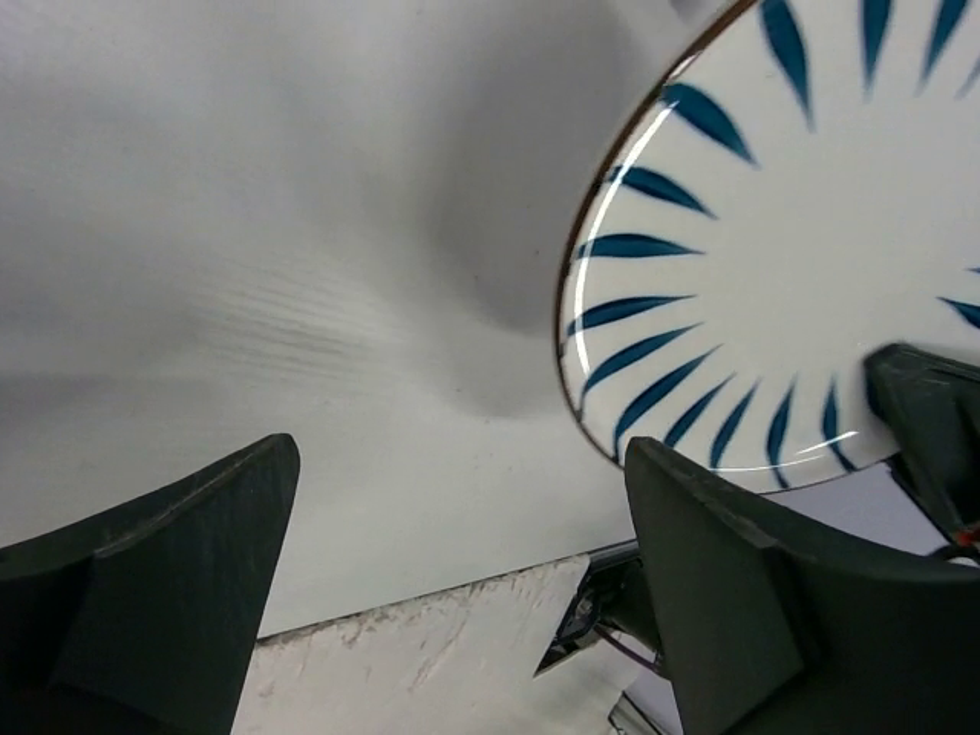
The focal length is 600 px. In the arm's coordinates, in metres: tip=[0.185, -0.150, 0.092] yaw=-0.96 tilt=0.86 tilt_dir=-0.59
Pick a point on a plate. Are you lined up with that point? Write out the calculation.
Plate: pixel (777, 225)
Where the gripper would land, going straight down: (289, 334)
Offset right in the image ~ 0.105 m
Offset up in the image ~ 0.035 m
Image right, in the arm's axes = (cos(yaw), sin(yaw)) = (cos(-0.96), sin(-0.96)) = (0.574, -0.819)
Image up, in the arm's axes = (-sin(yaw), cos(yaw)) = (0.819, 0.574)
Move = offset right * image right + offset up * image up = 0.105 * (0.574, -0.819) + 0.035 * (0.819, 0.574) = (0.089, -0.066) m
New position = tip + move = (0.185, -0.150) + (0.089, -0.066) = (0.274, -0.216) m
Length of the move = sqrt(0.089**2 + (-0.066)**2) = 0.111 m
Lined up (within 0.02 m)? 0.111 >= 0.02, so no
